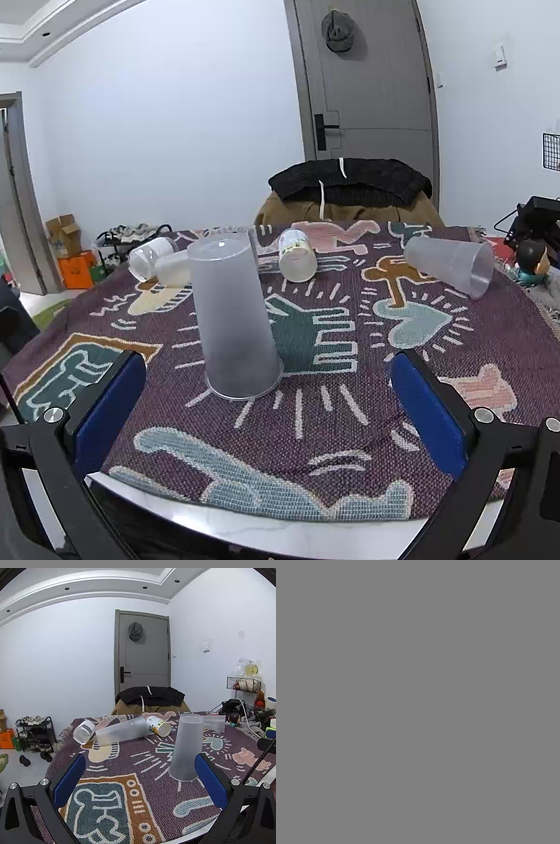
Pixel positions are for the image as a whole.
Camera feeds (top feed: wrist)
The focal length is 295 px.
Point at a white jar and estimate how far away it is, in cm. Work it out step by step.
Position in the image: (297, 257)
Endpoints: (279, 256), (315, 255)
Span in the image = √((315 − 279)² + (256 − 255)²) = 36 px
Real span ≈ 5.9 cm
Depth = focal length × real span / span in the image = 295 × 5.9 / 36 = 48.3 cm
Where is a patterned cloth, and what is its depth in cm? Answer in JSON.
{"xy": [335, 422], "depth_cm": 23.5}
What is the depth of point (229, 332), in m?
0.257
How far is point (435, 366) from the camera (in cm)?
26.9
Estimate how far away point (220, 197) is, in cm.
198.7
